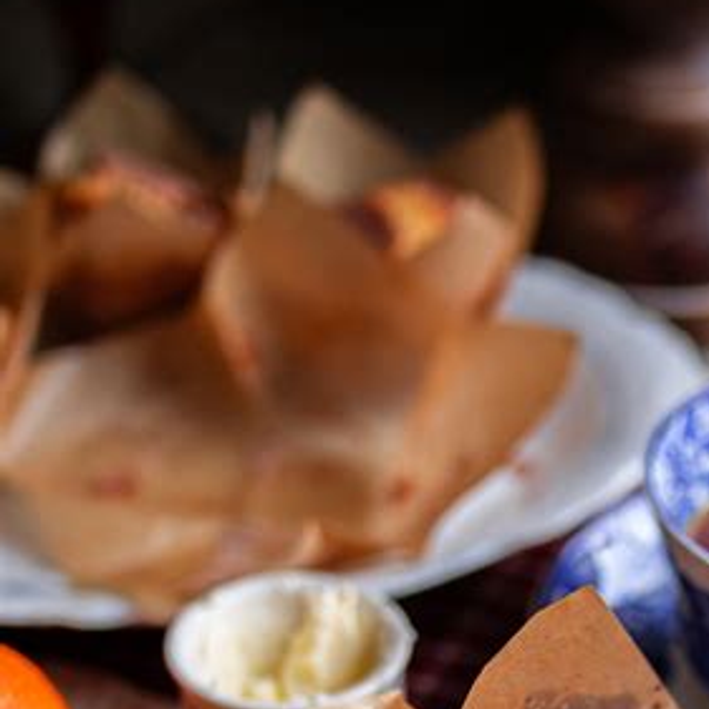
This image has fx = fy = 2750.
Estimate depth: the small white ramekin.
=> Approx. 25 inches
